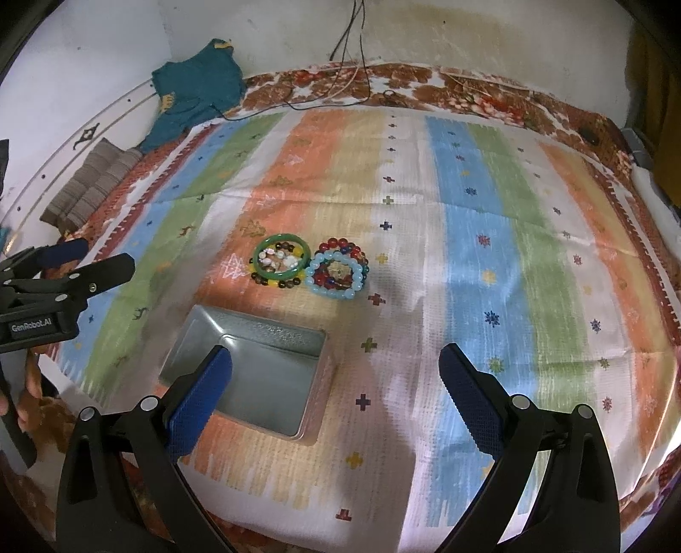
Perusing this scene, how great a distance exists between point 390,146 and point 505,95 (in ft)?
1.947

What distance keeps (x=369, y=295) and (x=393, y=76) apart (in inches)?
32.46

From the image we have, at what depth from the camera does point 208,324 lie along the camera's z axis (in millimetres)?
246

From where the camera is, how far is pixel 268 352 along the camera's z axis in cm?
25.5

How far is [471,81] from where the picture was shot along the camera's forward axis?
2.056 feet

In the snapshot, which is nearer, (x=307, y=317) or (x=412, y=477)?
(x=412, y=477)

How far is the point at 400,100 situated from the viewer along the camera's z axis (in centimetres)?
62.8

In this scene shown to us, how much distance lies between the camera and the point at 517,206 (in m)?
0.359

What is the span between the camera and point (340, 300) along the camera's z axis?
0.294 meters

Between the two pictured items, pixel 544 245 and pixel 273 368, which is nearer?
pixel 273 368

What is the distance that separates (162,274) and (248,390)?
0.777 feet

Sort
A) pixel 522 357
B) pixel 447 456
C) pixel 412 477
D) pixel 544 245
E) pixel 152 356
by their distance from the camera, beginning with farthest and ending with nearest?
pixel 544 245
pixel 152 356
pixel 522 357
pixel 447 456
pixel 412 477

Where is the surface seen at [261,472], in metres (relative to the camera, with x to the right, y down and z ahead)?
(-0.072, 0.177, 0.182)

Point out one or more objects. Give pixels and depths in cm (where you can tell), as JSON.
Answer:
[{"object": "light blue bead bracelet", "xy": [337, 272]}, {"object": "empty silver tin box", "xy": [251, 372], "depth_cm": 24.5}, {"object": "green bangle", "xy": [280, 258]}]

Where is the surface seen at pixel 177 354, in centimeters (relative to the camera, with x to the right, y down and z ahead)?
(-15.2, 7.1, 20.4)

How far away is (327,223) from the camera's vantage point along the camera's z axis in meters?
0.362

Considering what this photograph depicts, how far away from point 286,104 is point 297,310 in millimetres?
691

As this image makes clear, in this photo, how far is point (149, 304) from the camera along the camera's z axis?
0.993ft
